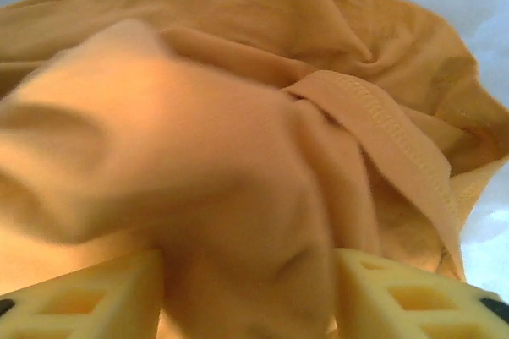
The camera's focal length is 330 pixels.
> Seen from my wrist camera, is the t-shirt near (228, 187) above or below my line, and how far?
A correction of 2.6cm up.
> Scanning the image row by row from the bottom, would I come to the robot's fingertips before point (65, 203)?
Yes.
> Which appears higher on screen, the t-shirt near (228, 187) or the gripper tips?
In the image, the t-shirt near (228, 187) appears higher than the gripper tips.
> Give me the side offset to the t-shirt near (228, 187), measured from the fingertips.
It comes to 0.5cm left.
